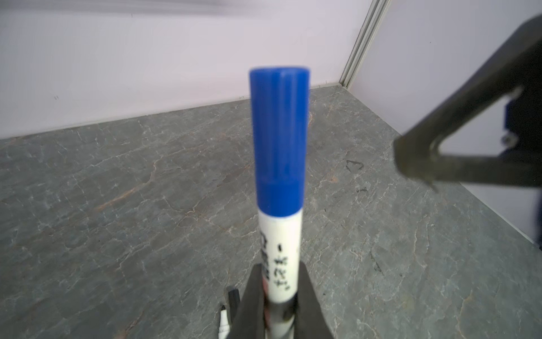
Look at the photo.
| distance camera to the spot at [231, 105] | 49.1 cm. |
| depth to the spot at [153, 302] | 22.7 cm. |
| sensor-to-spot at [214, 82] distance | 48.1 cm. |
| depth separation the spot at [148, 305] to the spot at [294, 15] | 25.8 cm. |
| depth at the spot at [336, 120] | 53.7 cm. |
